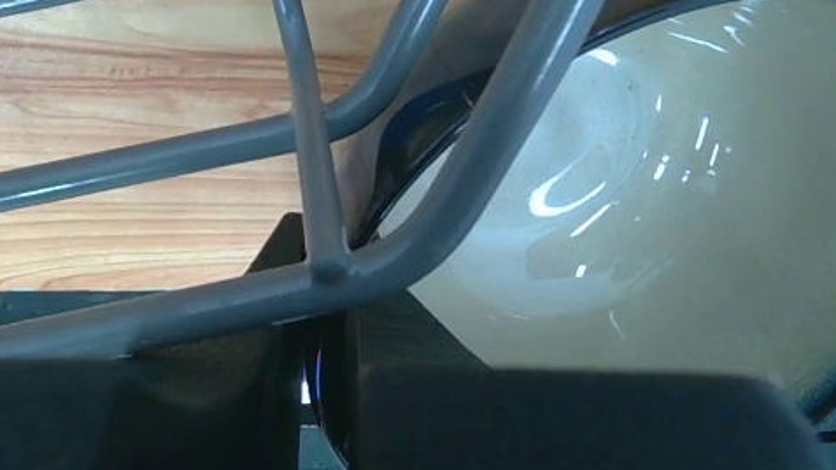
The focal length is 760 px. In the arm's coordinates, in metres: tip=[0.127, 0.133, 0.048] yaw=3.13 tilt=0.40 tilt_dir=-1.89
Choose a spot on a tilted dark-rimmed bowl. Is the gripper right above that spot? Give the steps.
Tilted dark-rimmed bowl: at (715, 188)
Spot straight below the gripper: (319, 142)
Error right in the picture ≈ 0.081 m
Error up in the picture ≈ 0.003 m
Picture right, in the arm's axes = (cos(yaw), sin(yaw)) = (cos(3.13), sin(3.13)) = (-1.000, 0.012)
Picture up, in the arm's axes = (-sin(yaw), cos(yaw)) = (-0.012, -1.000)
Move = error right * picture right + error up * picture up = 0.081 * (-1.000, 0.012) + 0.003 * (-0.012, -1.000) = (-0.081, -0.002) m
Goal = tip + move = (0.127, 0.133) + (-0.081, -0.002) = (0.046, 0.131) m
Distance to move = sqrt((-0.081)^2 + (-0.002)^2) = 0.081 m
Lined up (within 0.02 m)? 0.081 >= 0.02, so no
